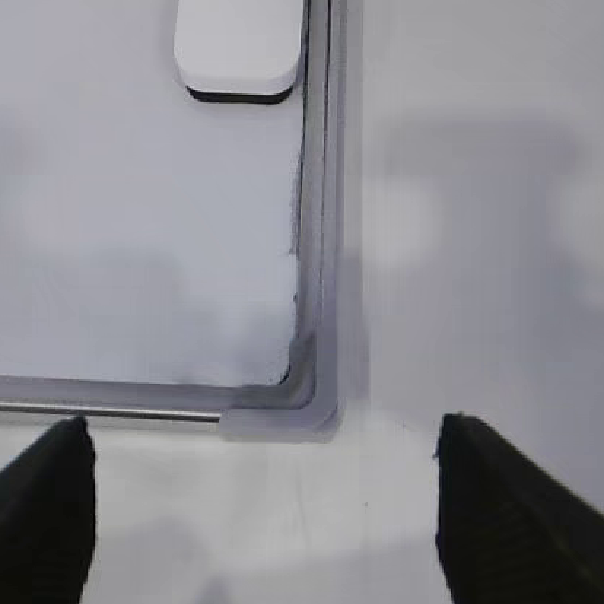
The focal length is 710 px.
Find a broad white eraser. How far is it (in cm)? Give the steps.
Pixel: (242, 41)
Endpoints: (174, 46), (301, 46)
Span in the image = 301 - 174 = 127 px
Actual span ≈ 6.2 cm
Depth = focal length * actual span / span in the image = 710 * 6.2 / 127 = 34.7 cm
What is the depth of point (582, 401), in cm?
30.3
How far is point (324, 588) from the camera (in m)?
0.28
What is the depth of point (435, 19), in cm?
39.1
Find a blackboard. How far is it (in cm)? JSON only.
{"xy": [321, 302], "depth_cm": 31.5}
